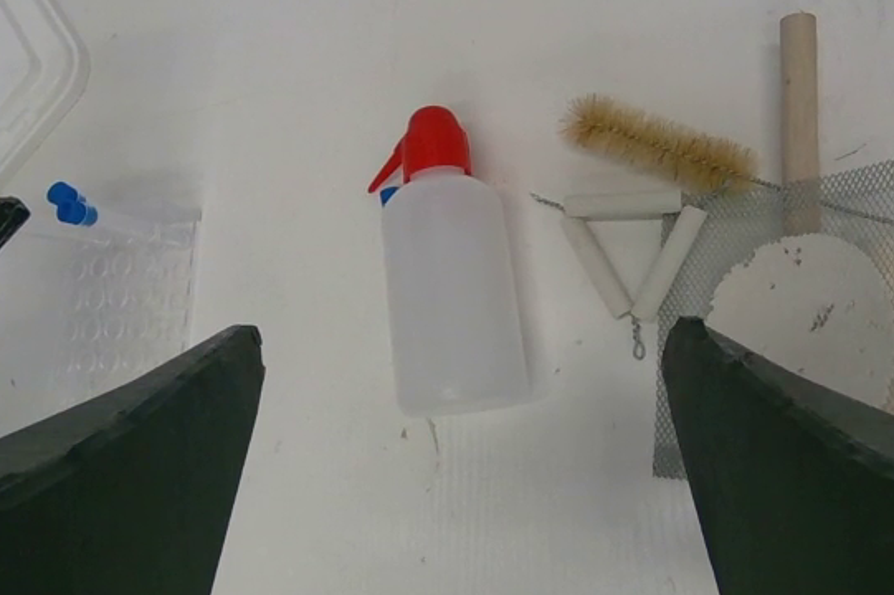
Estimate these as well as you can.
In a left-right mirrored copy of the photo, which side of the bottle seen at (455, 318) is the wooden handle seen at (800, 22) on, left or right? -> left
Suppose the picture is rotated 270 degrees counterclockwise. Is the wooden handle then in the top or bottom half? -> bottom
